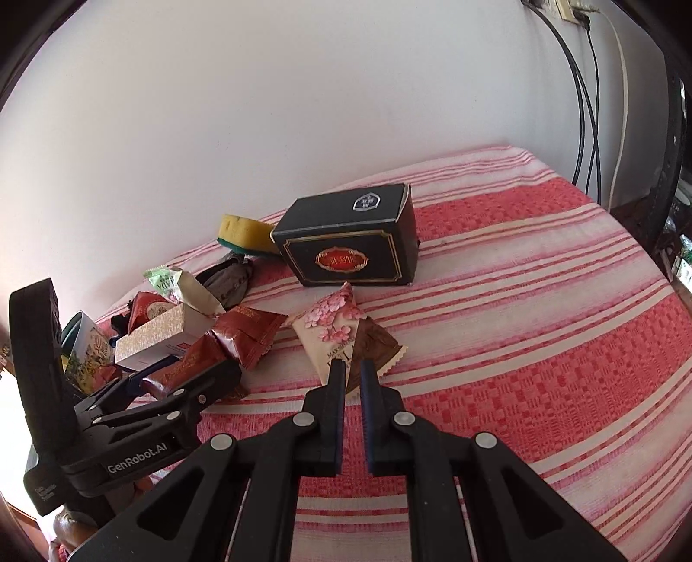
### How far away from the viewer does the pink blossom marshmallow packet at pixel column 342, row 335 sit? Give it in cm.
15.0 cm

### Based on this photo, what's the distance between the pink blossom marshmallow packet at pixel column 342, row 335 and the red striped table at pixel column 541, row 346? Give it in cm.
11.8 cm

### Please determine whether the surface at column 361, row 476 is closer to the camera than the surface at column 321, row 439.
no

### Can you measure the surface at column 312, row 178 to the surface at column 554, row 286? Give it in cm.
28.9 cm

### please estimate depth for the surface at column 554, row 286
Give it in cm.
14.1 cm

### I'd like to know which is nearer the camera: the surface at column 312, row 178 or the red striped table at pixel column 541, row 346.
the red striped table at pixel column 541, row 346

